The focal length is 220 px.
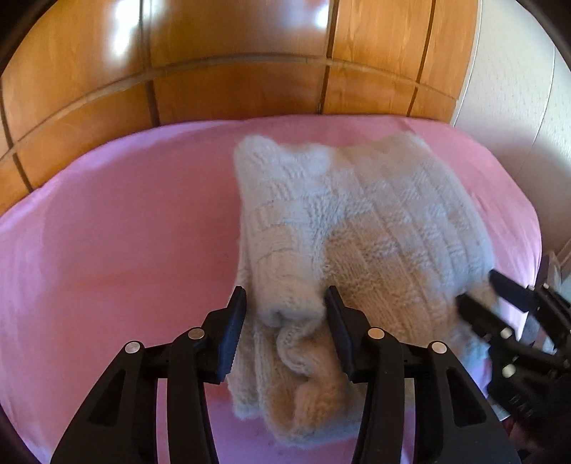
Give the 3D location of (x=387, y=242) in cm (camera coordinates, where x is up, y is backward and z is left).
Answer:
(-0.3, -12.5, -6.2)

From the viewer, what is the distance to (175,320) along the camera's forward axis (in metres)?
0.15

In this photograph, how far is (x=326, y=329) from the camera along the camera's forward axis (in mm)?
95

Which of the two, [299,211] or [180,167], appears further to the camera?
[180,167]

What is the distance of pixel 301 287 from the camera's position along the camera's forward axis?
0.10 meters

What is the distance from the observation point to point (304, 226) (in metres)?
0.13

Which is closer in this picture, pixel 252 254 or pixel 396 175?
pixel 252 254

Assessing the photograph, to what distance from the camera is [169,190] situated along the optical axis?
0.846 ft

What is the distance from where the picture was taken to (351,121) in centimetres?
44.9

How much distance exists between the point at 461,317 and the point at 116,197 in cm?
40.1

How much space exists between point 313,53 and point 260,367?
1.883ft

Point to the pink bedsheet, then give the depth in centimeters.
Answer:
[118, 228], 21.1 centimeters

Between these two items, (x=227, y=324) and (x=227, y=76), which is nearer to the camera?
(x=227, y=324)

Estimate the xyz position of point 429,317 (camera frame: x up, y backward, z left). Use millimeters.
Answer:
(-45, -100, -81)

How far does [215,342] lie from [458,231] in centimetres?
16.8

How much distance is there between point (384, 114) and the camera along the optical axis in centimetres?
57.5

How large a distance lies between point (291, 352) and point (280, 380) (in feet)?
0.06

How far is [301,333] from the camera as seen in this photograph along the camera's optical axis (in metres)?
0.09

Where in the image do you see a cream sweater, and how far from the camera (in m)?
[357, 228], 0.133 m
